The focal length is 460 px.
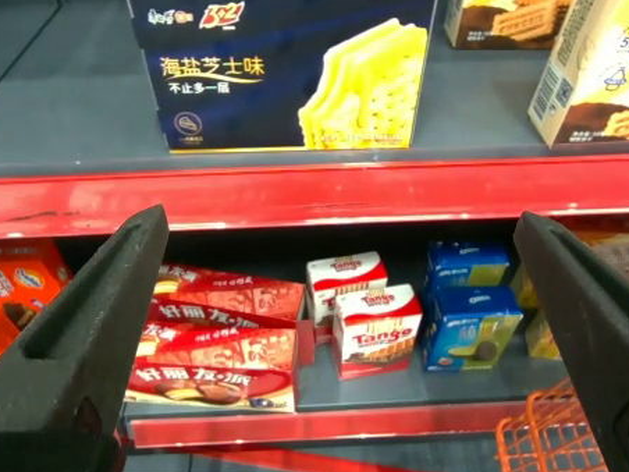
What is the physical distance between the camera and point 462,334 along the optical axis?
53.1cm

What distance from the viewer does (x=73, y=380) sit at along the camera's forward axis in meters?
0.070

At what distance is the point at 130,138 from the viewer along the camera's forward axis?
318mm

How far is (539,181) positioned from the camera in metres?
0.336

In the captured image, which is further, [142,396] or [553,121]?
[142,396]

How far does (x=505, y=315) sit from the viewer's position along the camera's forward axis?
51.2cm

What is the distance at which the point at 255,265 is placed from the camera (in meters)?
0.697

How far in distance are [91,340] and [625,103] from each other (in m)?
0.340

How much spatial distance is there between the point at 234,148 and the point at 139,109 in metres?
0.094

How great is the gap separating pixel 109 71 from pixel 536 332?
56.2cm

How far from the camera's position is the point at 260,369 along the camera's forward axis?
1.714 ft

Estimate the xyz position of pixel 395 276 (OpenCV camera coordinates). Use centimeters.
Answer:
(12.0, 6.0, 68.0)

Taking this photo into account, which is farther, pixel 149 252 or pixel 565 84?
pixel 565 84

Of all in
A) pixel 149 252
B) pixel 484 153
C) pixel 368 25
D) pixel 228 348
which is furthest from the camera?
pixel 228 348

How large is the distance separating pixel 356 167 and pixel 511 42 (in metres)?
0.239

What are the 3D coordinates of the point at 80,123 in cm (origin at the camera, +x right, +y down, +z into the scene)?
(-17.3, -8.3, 33.1)

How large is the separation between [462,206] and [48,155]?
0.970 ft

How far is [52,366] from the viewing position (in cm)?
7.1

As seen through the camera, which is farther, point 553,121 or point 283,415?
point 283,415

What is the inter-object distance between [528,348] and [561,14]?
0.402m

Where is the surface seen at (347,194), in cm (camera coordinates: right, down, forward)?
(2.3, -3.0, 32.7)

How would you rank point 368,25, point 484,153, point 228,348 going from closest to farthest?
point 368,25
point 484,153
point 228,348

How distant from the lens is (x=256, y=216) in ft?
1.070
